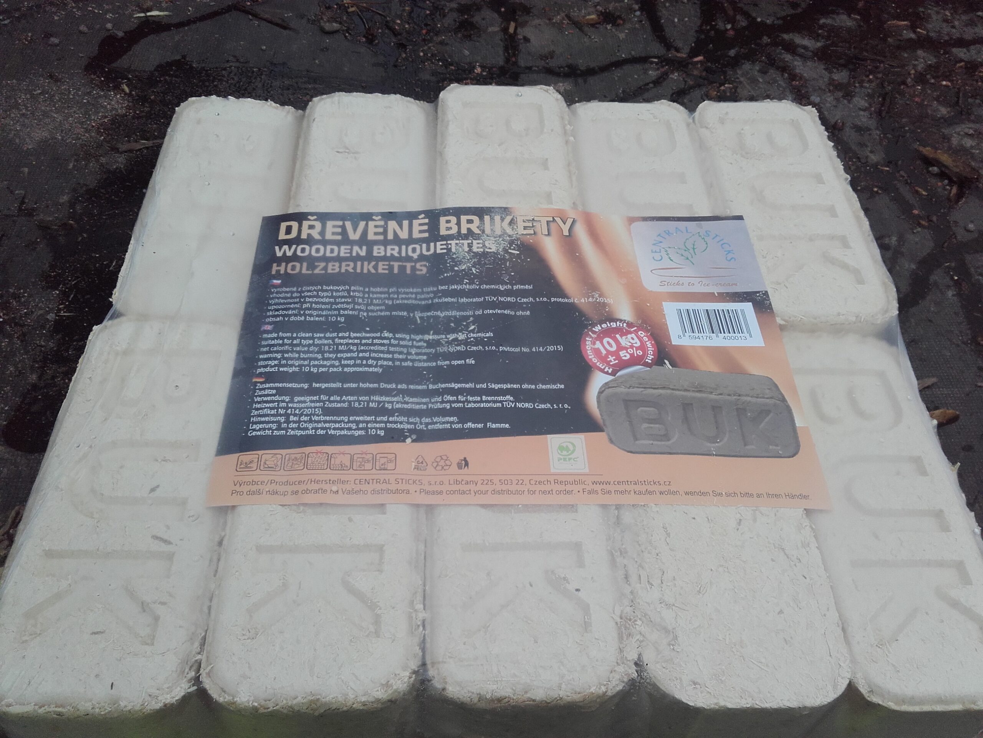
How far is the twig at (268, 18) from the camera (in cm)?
65.0
